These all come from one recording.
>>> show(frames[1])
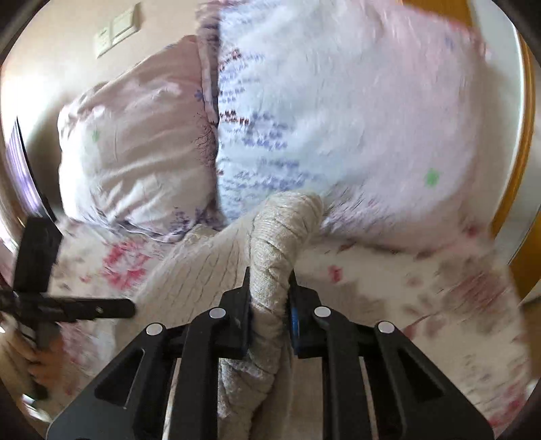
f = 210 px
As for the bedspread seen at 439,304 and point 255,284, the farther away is the bedspread seen at 439,304.
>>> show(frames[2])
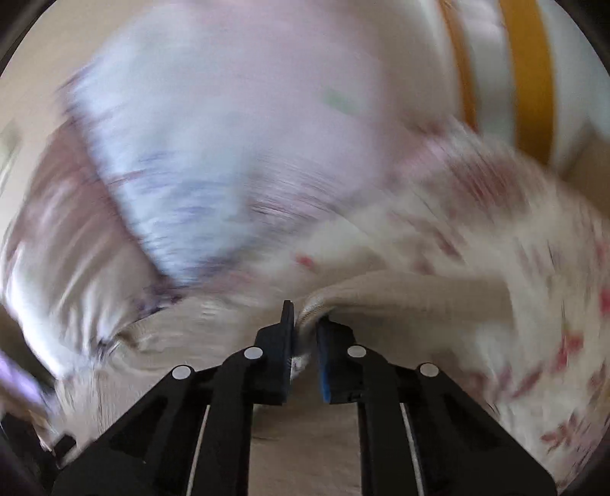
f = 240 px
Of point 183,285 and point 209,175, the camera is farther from point 183,285.
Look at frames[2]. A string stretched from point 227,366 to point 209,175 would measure 211 millimeters.
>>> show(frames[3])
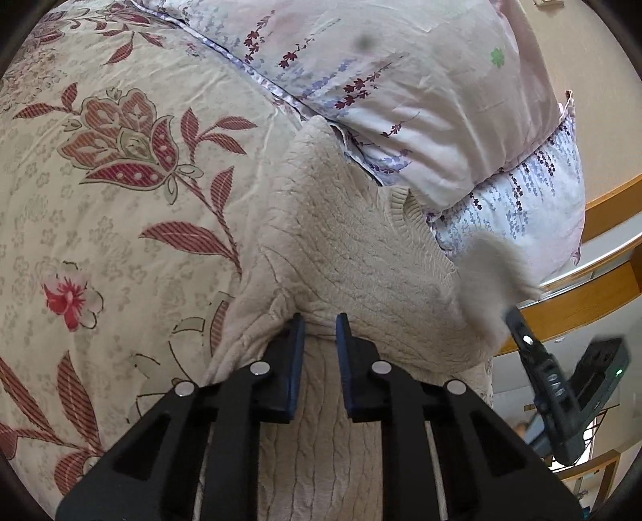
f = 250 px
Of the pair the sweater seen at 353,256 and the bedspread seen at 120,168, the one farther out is the sweater.
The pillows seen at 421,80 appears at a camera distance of 156 millimeters.
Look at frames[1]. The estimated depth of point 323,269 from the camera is 268 millimeters.
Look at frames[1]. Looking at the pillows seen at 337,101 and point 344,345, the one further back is the pillows seen at 337,101.
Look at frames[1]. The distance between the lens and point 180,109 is 262 millimeters.
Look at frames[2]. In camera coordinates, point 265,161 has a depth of 233 millimeters.
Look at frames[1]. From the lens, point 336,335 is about 63 millimeters away.
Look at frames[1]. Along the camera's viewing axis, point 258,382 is 84 millimeters out.
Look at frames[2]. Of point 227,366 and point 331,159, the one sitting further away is point 331,159.
